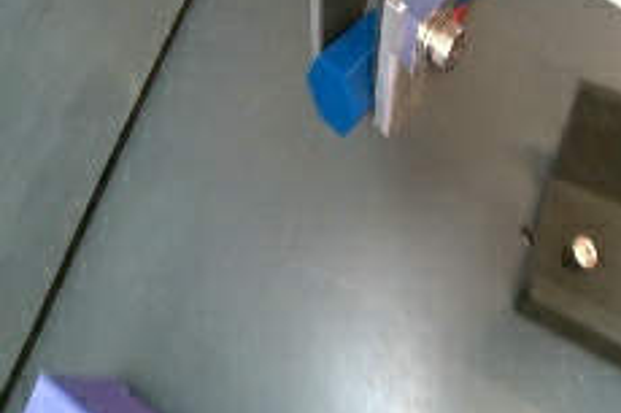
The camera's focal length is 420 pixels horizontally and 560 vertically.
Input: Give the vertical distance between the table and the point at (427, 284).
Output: About 0.0 centimetres
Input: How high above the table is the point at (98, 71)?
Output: About 3.0 centimetres
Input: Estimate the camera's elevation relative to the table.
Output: About 23.9 centimetres
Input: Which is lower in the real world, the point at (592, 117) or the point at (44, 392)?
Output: The point at (592, 117)
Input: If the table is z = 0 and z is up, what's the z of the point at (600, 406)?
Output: About 0.0 centimetres
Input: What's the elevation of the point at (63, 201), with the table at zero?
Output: About 1.9 centimetres
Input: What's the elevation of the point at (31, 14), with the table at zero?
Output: About 6.6 centimetres
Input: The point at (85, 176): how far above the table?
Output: About 1.5 centimetres
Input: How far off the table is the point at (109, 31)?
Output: About 3.4 centimetres
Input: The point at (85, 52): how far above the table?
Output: About 3.9 centimetres
